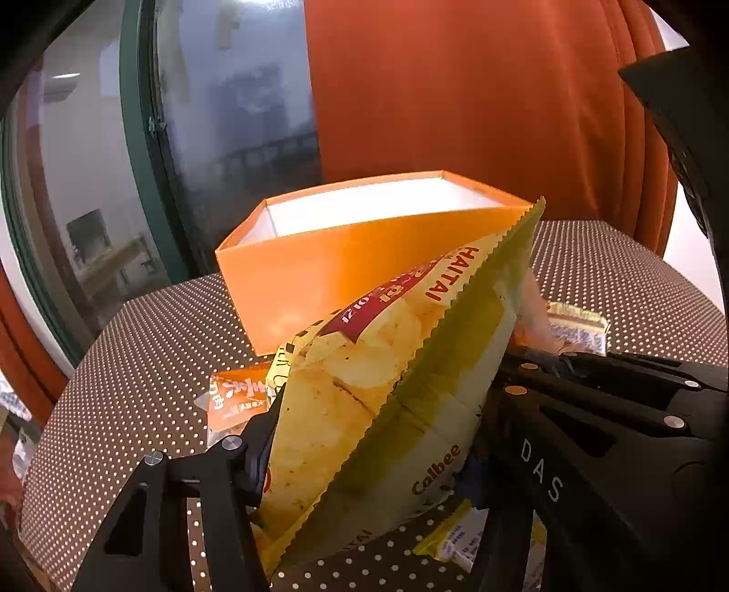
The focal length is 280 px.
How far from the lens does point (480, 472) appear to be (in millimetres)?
68

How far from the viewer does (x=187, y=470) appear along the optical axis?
6.1 centimetres

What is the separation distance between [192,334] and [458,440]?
1.130 feet

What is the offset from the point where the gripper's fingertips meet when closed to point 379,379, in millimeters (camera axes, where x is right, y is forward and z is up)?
(3, -65, 19)

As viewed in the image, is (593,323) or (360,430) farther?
(593,323)

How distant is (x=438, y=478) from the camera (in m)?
0.07

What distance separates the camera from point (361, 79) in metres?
0.29

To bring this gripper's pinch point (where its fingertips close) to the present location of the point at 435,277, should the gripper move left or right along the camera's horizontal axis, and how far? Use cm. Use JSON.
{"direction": "right", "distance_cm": 2.0}

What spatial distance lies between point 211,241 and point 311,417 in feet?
2.17

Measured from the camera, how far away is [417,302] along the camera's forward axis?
0.246 feet

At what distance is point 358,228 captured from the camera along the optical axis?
6.74 inches

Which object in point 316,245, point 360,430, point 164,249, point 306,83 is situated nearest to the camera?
point 360,430

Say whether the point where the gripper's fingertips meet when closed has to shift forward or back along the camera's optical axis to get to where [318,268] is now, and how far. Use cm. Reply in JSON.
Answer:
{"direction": "forward", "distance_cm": 5.1}

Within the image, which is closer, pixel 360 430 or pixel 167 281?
pixel 360 430

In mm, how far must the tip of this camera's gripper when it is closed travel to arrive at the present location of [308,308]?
88

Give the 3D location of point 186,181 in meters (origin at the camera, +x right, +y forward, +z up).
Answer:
(-0.411, 0.488, 0.300)

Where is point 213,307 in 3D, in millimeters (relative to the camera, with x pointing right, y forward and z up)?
(-219, 357, 8)

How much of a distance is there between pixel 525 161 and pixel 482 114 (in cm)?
11.9

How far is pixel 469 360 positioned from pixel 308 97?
59.5cm

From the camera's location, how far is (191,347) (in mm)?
287

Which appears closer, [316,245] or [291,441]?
[291,441]

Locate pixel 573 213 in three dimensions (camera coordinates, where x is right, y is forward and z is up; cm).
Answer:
(44.5, 44.6, 21.1)

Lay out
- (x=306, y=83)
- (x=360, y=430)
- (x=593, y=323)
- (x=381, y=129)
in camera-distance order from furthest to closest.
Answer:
(x=306, y=83) > (x=381, y=129) > (x=593, y=323) > (x=360, y=430)

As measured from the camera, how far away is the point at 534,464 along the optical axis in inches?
2.09

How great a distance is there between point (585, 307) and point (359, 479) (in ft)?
1.06

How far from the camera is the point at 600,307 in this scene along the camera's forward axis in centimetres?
24.7
